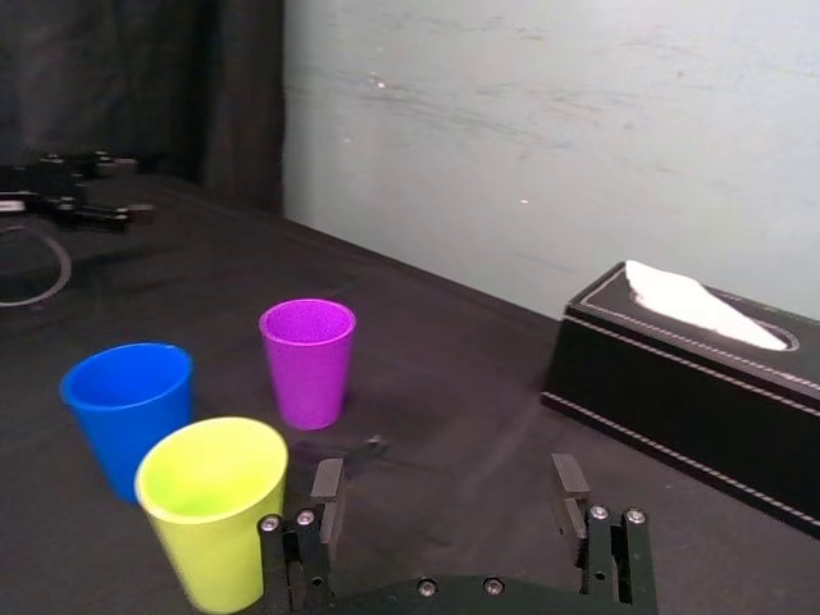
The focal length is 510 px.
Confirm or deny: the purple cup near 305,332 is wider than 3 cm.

Yes

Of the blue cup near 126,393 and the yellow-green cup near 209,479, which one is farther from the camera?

The blue cup

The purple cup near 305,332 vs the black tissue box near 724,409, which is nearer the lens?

The black tissue box

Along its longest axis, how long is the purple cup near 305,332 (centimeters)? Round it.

About 10 cm

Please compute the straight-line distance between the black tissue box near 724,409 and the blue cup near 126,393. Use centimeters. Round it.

About 39 cm

